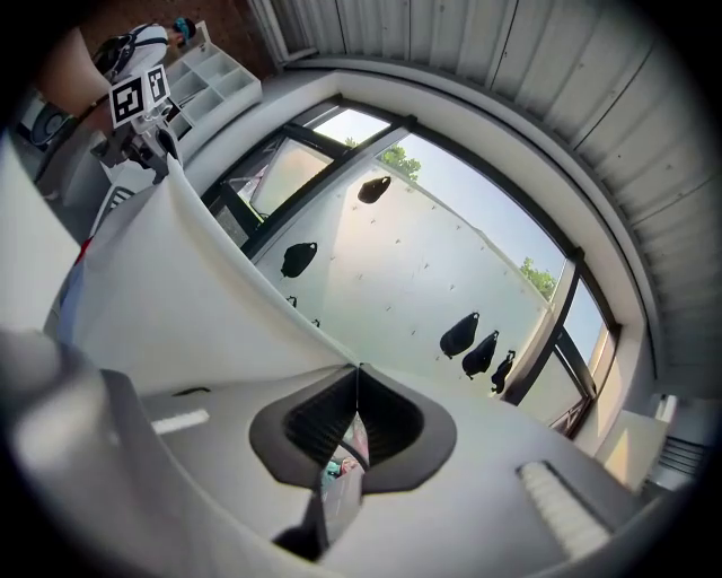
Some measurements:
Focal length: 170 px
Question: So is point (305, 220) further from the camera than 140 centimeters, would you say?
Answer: nope

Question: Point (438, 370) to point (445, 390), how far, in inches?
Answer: around 4 inches

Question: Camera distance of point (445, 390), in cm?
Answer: around 74 centimeters

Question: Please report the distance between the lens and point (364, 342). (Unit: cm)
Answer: around 84 centimeters

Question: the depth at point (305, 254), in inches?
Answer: around 38 inches

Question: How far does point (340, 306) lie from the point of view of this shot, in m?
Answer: around 0.89 meters

